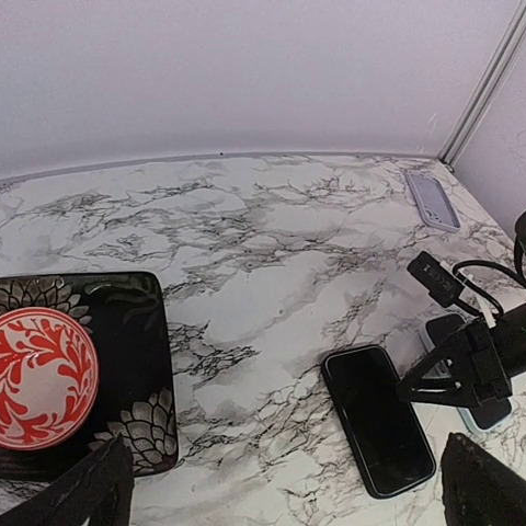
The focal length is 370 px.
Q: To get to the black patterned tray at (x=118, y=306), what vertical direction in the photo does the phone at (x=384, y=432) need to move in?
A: up
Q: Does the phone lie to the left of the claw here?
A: no
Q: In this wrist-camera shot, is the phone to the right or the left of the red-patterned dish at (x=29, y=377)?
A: right
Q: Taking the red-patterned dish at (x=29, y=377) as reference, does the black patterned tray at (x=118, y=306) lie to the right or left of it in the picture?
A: right
